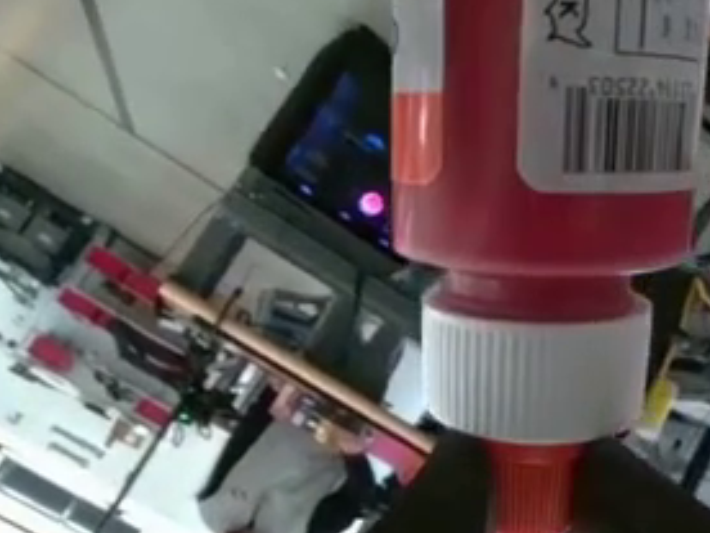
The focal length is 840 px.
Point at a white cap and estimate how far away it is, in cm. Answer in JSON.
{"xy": [533, 379], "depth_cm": 8.2}
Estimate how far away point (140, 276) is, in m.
4.790
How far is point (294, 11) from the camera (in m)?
2.330
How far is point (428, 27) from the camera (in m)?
0.074
